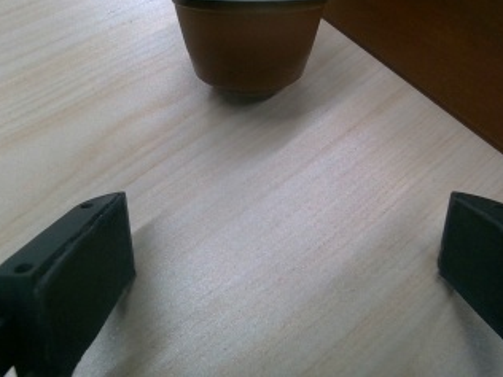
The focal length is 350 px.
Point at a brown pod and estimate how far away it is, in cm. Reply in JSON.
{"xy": [252, 38], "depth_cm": 9.7}
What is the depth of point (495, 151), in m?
0.12
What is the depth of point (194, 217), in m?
0.11
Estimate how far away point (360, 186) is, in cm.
11.4
